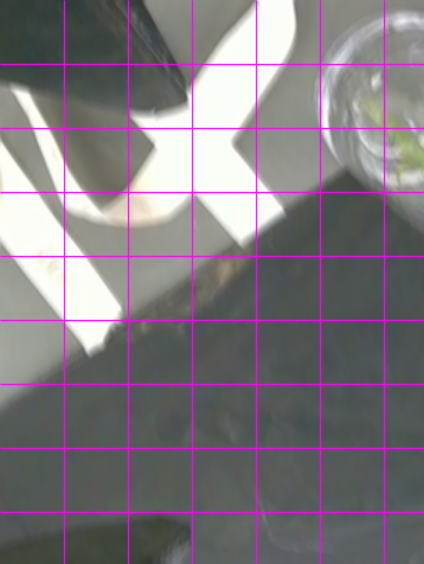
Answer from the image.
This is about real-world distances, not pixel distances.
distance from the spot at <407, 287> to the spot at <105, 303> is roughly 14.7 cm
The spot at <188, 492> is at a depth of 41.8 cm.
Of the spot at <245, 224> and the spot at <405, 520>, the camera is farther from the spot at <405, 520>.
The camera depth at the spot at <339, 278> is 35.7 cm.
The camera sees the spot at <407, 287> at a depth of 36.5 cm.
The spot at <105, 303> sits 34.9 cm from the camera.
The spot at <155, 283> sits 34.8 cm from the camera.
